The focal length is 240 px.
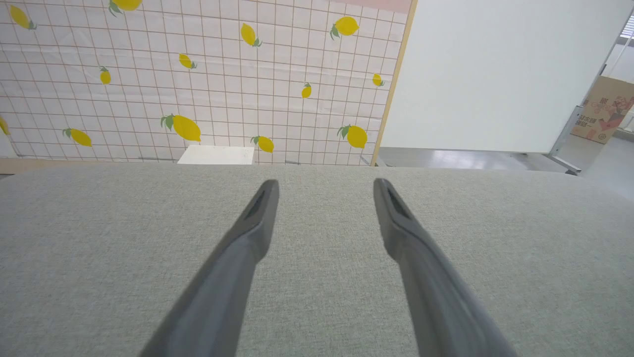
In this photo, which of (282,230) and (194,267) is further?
(282,230)

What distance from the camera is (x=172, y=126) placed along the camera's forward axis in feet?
2.590

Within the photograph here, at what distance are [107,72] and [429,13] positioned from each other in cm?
108.3

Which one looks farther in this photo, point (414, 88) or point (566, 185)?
point (414, 88)

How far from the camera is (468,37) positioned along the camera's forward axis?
3.084 feet

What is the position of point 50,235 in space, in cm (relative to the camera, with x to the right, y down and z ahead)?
(-25.0, 6.3, 21.6)

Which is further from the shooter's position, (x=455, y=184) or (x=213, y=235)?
(x=455, y=184)

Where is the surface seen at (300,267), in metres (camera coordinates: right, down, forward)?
(-0.013, 0.086, 0.213)

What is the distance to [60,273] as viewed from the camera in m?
0.185

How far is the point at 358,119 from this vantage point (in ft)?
2.850

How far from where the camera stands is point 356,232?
0.257m

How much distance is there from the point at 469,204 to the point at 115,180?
468 millimetres

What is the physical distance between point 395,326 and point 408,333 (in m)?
0.010

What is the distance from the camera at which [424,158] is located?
1.228 meters

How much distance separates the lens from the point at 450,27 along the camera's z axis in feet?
2.986

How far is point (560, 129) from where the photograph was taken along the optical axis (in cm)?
125.4

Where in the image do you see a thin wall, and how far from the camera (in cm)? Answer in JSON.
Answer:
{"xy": [197, 89], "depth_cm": 74.1}

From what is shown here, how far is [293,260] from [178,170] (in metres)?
0.223
